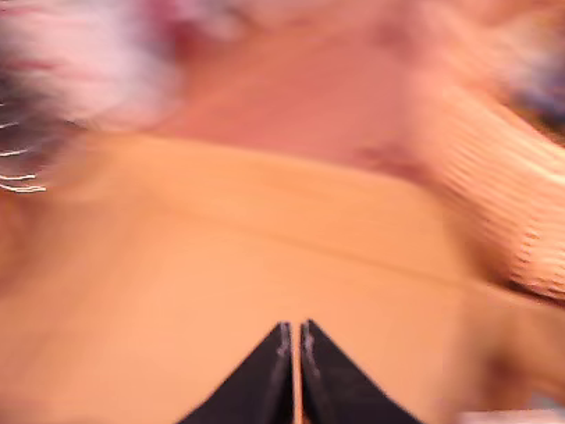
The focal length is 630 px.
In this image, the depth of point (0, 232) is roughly 43.3 cm.
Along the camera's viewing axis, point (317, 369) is 10.8 cm out.
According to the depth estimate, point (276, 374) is 10.6 cm from the camera.
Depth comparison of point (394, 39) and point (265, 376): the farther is point (394, 39).
